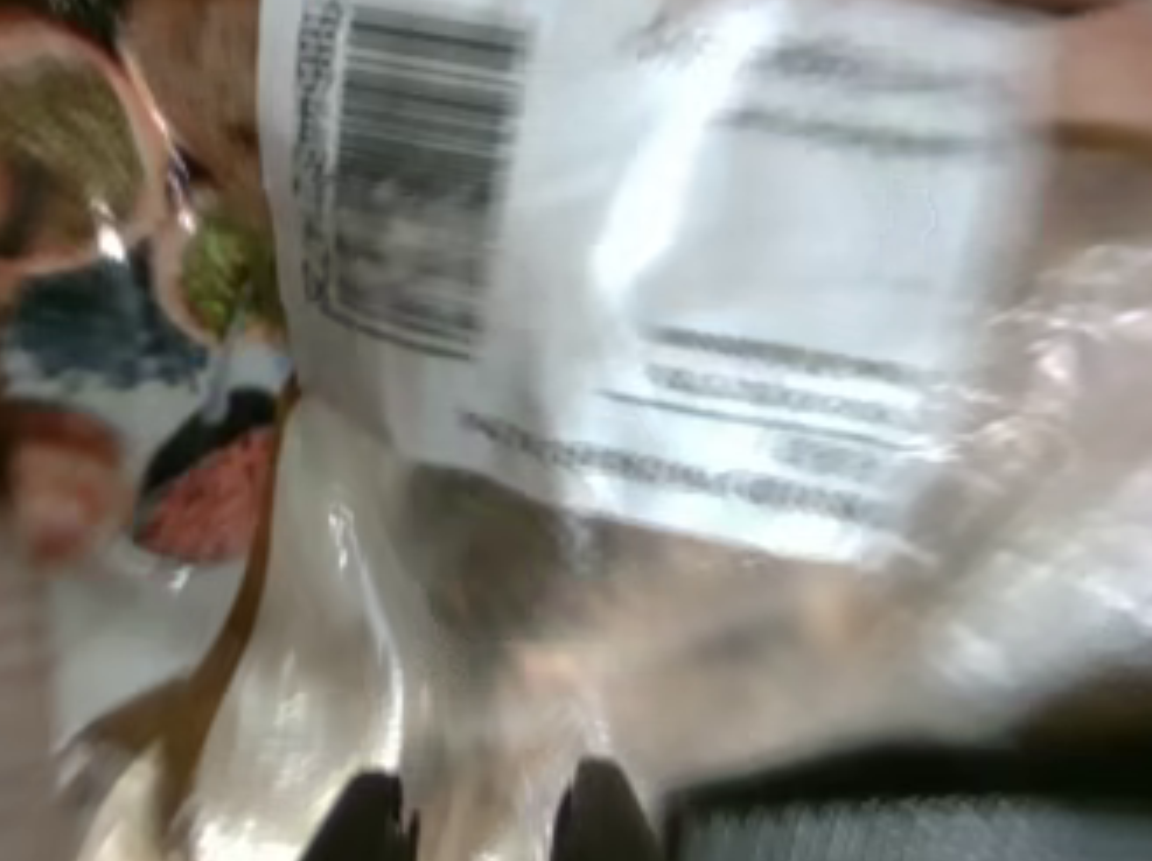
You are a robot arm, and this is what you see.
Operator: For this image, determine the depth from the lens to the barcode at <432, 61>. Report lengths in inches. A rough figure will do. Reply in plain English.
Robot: The barcode at <432, 61> lies at roughly 4in from the camera.
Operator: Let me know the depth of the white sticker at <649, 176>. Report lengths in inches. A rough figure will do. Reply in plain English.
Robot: Looking through the camera, the white sticker at <649, 176> is about 4in away.
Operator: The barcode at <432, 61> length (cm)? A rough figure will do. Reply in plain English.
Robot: Judging from the image, the barcode at <432, 61> is about 3cm long.
